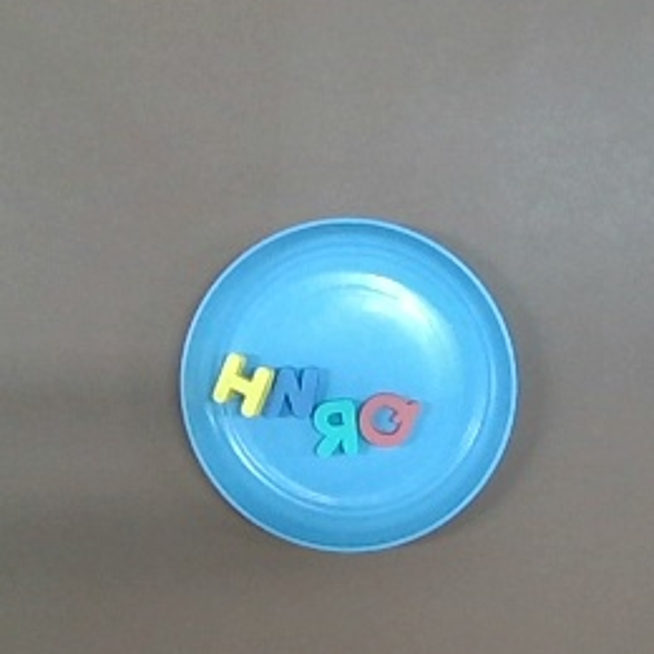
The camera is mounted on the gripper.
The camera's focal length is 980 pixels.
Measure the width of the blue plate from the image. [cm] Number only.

20.1

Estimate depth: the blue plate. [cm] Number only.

58.5

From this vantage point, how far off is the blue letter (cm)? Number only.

59.0

